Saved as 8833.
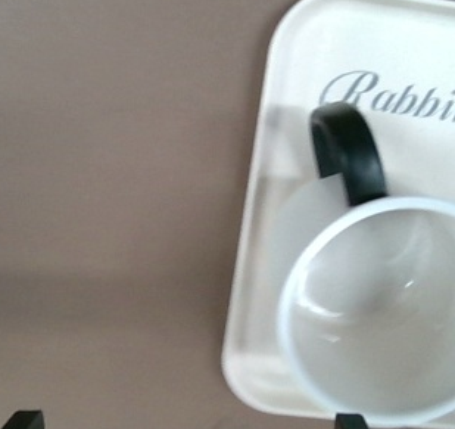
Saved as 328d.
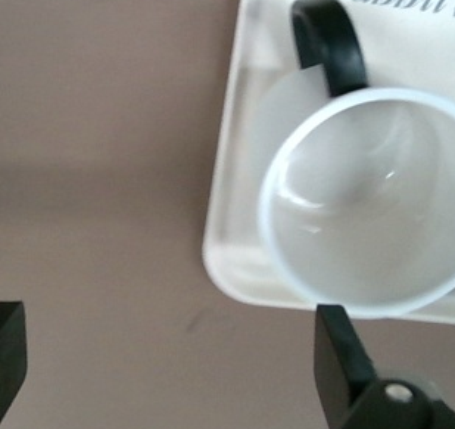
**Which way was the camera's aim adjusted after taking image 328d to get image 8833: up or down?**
up

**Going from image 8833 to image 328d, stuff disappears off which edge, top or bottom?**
top

